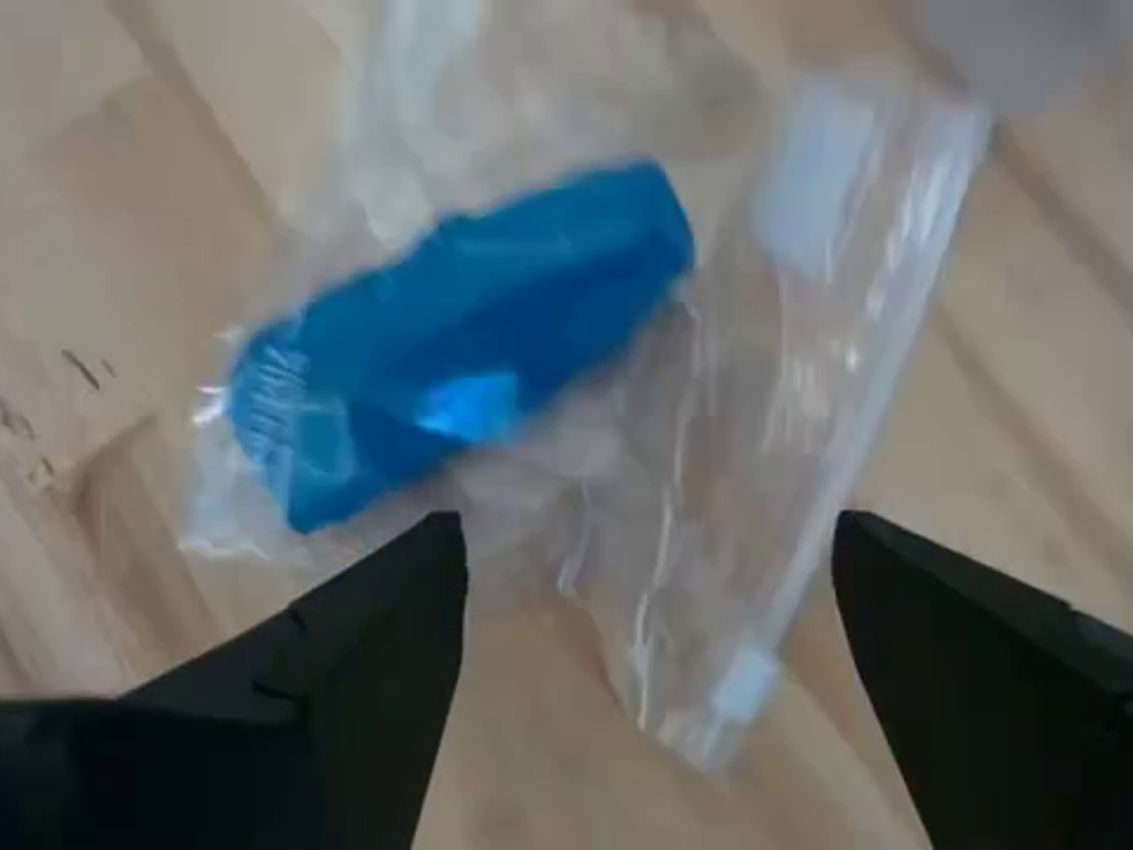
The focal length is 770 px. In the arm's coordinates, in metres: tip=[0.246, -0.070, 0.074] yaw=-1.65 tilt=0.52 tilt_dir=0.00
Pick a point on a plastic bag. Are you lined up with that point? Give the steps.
Plastic bag: pixel (655, 497)
Spot straight below the gripper: (647, 549)
Gap right in the image ≈ 0.002 m
Gap up in the image ≈ 0.013 m
Image right, in the arm's axes = (cos(yaw), sin(yaw)) = (cos(-1.65), sin(-1.65)) = (-0.079, -0.997)
Image up, in the arm's axes = (-sin(yaw), cos(yaw)) = (0.997, -0.079)
Move = gap right × image right + gap up × image up = 0.002 × (-0.079, -0.997) + 0.013 × (0.997, -0.079) = (0.013, -0.003) m
Goal = tip + move = (0.246, -0.070) + (0.013, -0.003) = (0.259, -0.073) m
Distance to move = √(0.013² + (-0.003)²) = 0.013 m
Lined up (within 0.02 m)? 0.013 < 0.02, so yes
